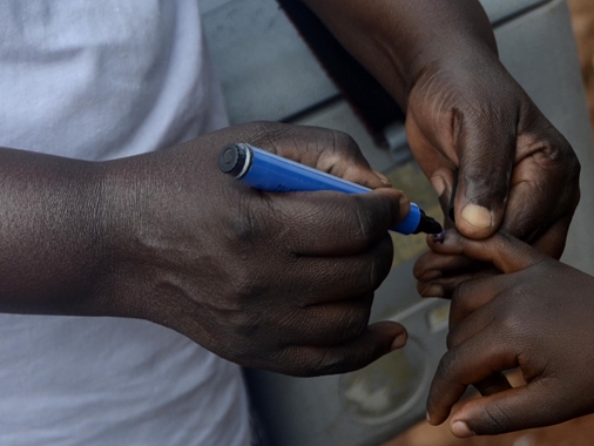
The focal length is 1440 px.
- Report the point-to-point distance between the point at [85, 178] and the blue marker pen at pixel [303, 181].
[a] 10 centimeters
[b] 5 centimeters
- a
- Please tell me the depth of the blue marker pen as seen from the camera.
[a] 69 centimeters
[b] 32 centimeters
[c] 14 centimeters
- a
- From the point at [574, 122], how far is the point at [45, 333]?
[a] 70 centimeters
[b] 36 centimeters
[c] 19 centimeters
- b
